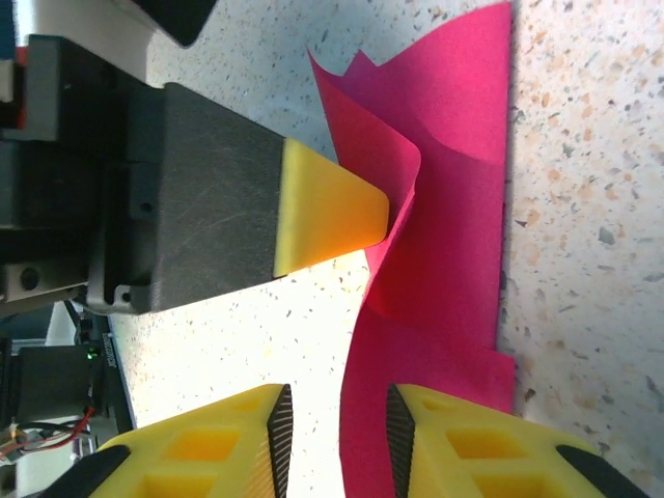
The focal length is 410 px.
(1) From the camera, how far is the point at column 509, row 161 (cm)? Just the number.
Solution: 11.1
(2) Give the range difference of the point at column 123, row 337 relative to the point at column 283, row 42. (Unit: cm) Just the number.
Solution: 15.0
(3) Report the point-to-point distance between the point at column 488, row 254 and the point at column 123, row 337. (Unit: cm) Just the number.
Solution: 34.4
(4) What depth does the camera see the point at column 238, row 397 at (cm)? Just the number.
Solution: 8.1
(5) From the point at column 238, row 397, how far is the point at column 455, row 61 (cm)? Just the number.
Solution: 11.2
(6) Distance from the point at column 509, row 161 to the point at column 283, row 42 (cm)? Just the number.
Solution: 14.7
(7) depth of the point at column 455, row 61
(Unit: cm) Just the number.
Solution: 12.3
